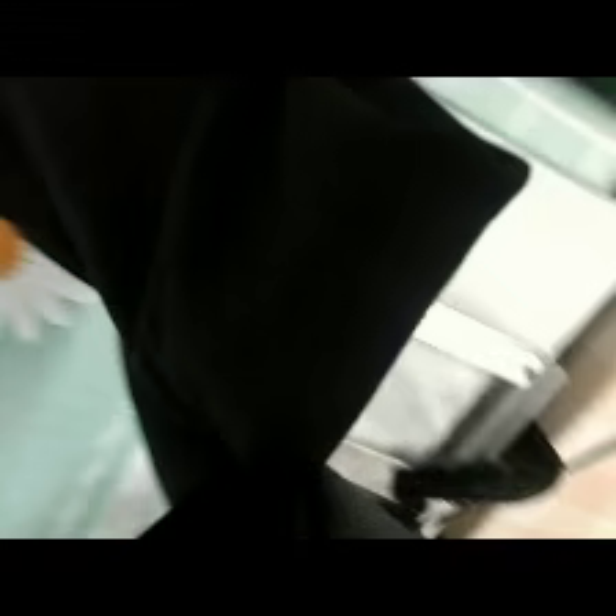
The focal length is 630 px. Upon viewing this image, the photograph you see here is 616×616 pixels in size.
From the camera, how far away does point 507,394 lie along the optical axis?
1.432 ft

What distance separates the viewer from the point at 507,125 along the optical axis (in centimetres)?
36.6

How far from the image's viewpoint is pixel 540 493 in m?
0.456

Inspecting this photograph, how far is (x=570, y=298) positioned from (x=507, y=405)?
84mm

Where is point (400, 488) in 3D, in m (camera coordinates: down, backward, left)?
(0.108, -0.467, -0.098)

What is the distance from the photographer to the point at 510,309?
414 millimetres

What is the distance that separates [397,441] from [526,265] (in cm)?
14.8

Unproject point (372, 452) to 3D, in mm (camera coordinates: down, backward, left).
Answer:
(79, -454, -76)

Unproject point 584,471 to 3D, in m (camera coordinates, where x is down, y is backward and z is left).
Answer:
(0.096, -0.469, -0.235)

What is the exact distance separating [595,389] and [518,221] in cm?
13.9

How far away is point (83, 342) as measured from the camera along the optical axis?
409mm

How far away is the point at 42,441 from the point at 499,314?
321mm

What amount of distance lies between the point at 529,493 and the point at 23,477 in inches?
14.27

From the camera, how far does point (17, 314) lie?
399 millimetres

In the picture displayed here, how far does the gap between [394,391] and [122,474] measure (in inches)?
7.97

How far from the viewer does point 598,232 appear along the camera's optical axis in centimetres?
39.6

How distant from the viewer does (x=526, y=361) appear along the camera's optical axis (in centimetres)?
42.5

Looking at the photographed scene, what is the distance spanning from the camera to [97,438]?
440 millimetres
